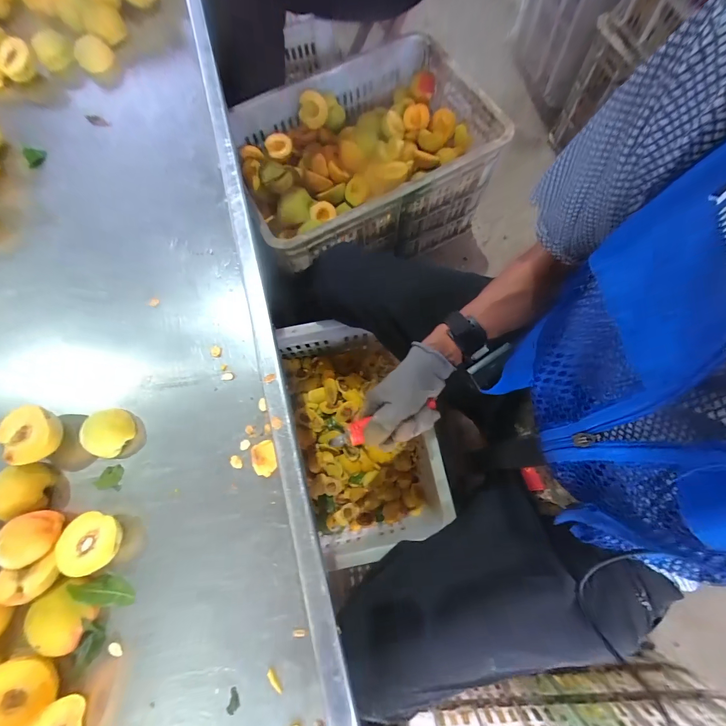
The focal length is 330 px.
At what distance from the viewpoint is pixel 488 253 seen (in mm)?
894

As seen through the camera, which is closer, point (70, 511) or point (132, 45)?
point (70, 511)

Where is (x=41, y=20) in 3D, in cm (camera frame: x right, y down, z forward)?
(-58.8, -62.6, 59.8)

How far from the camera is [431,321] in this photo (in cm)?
49.5

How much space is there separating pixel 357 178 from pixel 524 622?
0.758 meters

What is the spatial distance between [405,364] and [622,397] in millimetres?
220

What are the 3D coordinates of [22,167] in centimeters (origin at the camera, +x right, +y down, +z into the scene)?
(-51.2, -29.4, 49.2)

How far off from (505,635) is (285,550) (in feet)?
0.764

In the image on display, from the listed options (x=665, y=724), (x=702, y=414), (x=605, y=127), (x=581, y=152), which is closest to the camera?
(x=702, y=414)

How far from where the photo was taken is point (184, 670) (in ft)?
1.055

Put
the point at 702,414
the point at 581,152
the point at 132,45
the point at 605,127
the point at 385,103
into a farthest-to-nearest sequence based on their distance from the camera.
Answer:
1. the point at 385,103
2. the point at 132,45
3. the point at 581,152
4. the point at 605,127
5. the point at 702,414

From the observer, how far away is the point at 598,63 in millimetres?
752

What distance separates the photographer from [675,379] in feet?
0.598

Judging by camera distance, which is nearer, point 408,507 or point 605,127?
point 605,127

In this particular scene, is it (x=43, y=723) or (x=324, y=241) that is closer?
(x=43, y=723)

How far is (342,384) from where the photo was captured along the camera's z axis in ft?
2.039

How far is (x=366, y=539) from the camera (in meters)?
0.504

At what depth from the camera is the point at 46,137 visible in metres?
0.497

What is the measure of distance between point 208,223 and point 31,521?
40.2 cm

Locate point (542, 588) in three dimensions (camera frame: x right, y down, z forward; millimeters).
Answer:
(182, 230, 332)

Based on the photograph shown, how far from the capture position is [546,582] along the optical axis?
33.6 centimetres

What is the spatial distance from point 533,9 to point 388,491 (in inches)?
51.40

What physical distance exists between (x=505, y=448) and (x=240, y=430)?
12.42 inches
